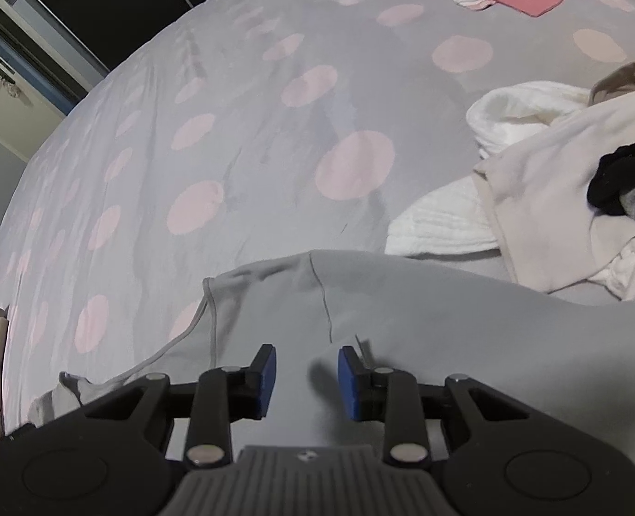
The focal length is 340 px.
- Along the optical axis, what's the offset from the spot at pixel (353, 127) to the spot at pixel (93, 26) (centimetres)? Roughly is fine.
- The difference in camera distance, the spot at pixel (93, 26) minus the spot at pixel (353, 127), is 121 centimetres.
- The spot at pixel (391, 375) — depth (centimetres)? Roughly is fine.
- The range from the camera to the spot at pixel (391, 375) is 9 centimetres.
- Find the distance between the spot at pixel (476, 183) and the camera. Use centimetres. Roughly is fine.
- Relative to the camera, the spot at pixel (476, 183) sits at a depth of 20 centimetres.
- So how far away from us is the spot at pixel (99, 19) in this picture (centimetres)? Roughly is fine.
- In this image, the depth of the spot at pixel (99, 19) is roughly 148 centimetres.
